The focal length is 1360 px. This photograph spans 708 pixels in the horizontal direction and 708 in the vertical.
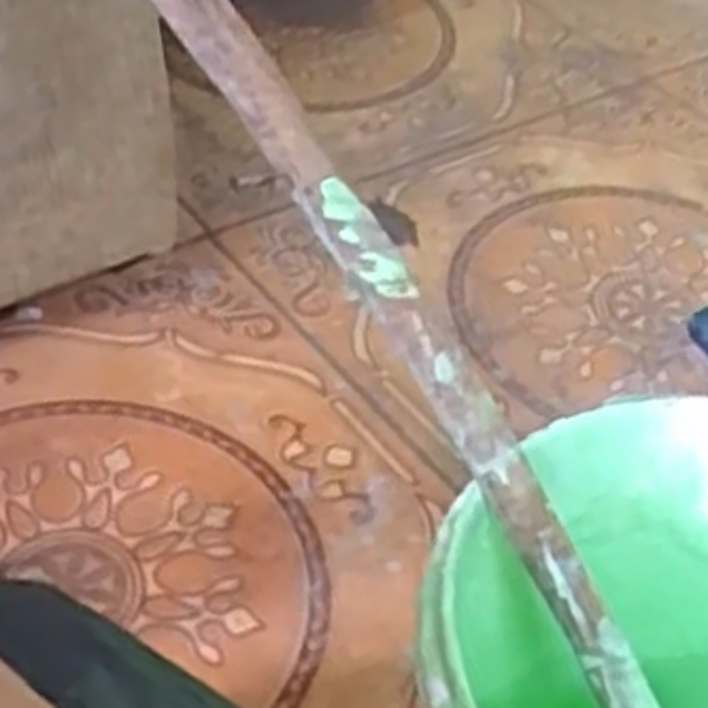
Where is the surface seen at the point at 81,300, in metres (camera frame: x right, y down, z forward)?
(-0.163, -0.032, 0.808)

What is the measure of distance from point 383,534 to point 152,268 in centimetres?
23.6

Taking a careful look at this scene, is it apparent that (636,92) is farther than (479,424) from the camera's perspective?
Yes

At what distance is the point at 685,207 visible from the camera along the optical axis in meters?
0.928

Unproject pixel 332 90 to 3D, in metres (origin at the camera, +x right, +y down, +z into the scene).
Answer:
(-0.016, -0.193, 0.987)

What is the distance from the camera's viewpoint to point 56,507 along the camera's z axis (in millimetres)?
699

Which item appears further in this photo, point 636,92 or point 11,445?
point 636,92

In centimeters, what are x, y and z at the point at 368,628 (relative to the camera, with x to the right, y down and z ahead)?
(0.7, 13.0, 65.4)

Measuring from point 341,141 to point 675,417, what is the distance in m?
0.494

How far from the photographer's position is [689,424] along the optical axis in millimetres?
505

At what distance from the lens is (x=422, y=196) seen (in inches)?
35.95

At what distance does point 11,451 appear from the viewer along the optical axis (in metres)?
0.723

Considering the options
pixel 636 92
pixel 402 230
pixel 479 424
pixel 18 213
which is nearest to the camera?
pixel 479 424

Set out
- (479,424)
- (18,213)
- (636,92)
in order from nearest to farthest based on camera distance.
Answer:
(479,424) < (18,213) < (636,92)

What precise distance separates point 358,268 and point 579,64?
68.1 cm

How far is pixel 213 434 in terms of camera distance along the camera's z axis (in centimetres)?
73.7

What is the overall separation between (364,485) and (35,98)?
0.860ft

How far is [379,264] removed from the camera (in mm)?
425

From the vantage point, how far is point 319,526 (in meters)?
0.703

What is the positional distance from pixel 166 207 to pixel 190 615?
0.211 m

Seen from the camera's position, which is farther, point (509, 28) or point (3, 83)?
point (509, 28)

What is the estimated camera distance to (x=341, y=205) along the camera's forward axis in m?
0.417

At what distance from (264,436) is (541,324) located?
0.633 feet
